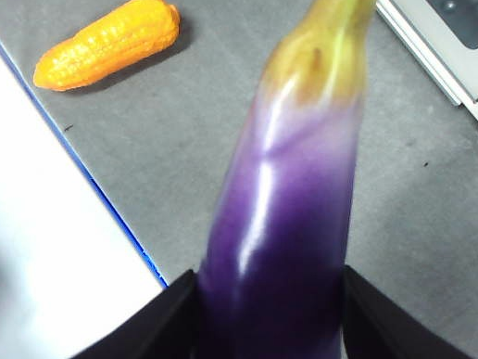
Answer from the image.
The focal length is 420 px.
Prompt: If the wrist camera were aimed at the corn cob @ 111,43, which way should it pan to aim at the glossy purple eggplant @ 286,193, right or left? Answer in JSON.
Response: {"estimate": "right"}

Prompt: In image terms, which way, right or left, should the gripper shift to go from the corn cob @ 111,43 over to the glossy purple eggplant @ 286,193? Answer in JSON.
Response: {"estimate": "right"}

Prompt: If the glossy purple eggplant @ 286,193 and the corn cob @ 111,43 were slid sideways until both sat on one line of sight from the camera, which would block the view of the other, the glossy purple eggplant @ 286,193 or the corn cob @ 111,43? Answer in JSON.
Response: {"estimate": "the glossy purple eggplant"}

